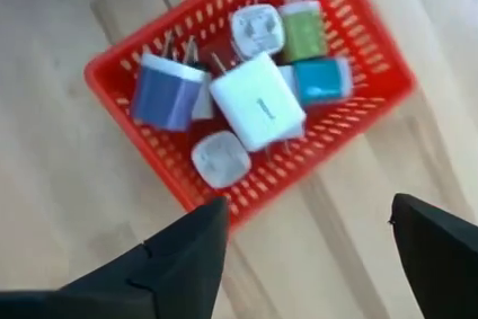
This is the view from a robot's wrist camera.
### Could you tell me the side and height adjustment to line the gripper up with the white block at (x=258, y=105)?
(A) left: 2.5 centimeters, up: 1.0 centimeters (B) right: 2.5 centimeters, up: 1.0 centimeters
A

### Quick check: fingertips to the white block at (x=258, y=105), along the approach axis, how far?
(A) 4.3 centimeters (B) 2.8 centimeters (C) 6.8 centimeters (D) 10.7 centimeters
D

